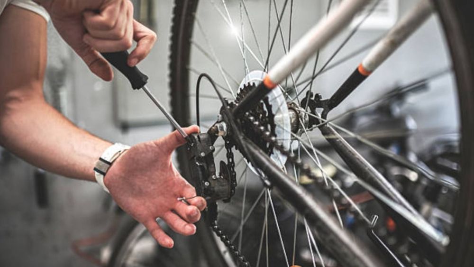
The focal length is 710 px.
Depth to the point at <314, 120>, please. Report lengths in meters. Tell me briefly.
0.910 metres, roughly.
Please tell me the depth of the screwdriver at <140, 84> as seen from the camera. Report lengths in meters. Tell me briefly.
Maybe 0.894 metres.
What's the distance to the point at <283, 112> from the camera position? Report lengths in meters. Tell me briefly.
Roughly 0.880 metres.
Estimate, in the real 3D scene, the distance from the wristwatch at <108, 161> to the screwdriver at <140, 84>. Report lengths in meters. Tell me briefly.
Around 0.165 metres, point to point.
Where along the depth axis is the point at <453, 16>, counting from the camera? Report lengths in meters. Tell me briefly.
Roughly 0.624 metres from the viewpoint.
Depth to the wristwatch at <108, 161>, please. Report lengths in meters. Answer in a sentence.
It's 1.007 metres away.
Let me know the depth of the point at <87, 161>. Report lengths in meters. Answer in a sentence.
The camera is 1.052 metres from the point at <87, 161>.
